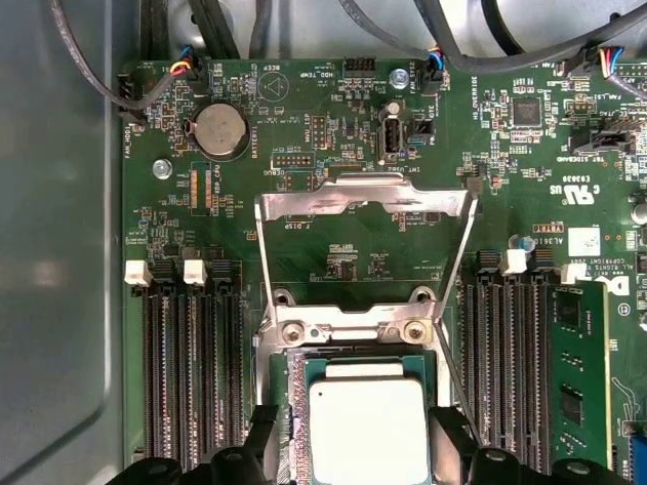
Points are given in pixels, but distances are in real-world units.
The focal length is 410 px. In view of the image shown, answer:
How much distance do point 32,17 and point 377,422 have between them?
16.6cm

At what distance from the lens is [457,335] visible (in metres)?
0.158

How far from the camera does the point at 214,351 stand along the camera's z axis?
15.6 cm

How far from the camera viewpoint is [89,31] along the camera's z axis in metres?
0.143

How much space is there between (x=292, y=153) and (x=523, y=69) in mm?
100

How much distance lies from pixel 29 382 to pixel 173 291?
0.172ft

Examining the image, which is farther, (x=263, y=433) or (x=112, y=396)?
(x=112, y=396)

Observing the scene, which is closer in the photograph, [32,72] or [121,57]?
[32,72]

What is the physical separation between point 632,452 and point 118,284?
21.4 centimetres

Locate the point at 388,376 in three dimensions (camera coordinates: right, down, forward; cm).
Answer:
(2.4, 4.9, 14.7)

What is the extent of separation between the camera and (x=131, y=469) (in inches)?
3.68

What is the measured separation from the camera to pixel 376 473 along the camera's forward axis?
143mm

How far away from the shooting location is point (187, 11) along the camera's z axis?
6.98 inches

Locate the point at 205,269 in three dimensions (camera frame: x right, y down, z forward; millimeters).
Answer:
(-46, 10, 157)

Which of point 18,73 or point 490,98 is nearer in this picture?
point 18,73

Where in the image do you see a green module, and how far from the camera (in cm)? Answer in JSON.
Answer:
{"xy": [573, 374], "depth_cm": 14.2}

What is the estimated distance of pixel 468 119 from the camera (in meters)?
0.163

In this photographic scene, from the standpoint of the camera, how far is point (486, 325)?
0.516 ft

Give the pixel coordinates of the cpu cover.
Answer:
[305,203]
